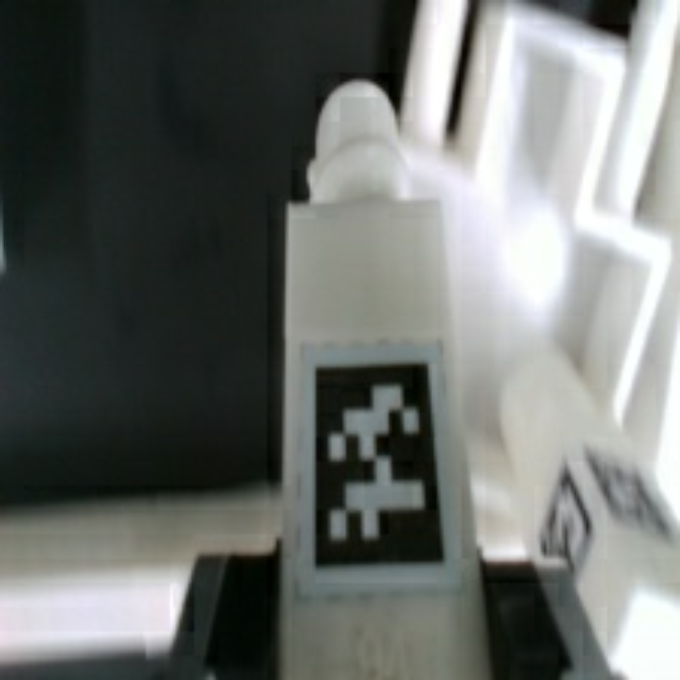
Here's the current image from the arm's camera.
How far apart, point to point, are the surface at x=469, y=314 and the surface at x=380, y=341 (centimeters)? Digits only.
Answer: 12.5
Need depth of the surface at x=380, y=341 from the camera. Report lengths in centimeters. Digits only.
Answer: 8.1
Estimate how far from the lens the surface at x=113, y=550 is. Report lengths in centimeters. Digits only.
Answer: 20.4
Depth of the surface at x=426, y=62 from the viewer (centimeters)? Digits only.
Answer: 15.9
